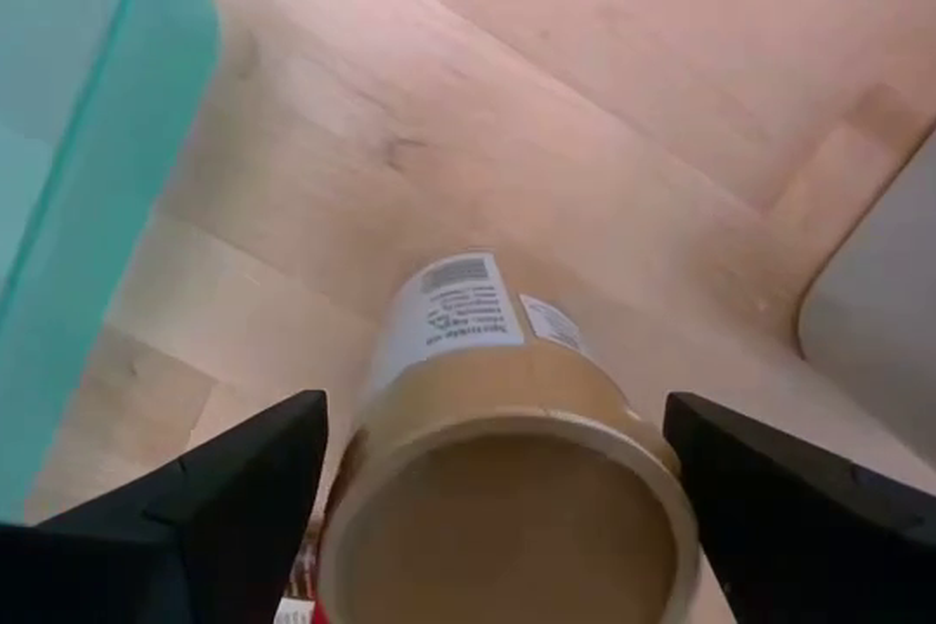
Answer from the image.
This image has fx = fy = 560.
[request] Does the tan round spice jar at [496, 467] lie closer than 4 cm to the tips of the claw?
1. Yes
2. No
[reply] 1
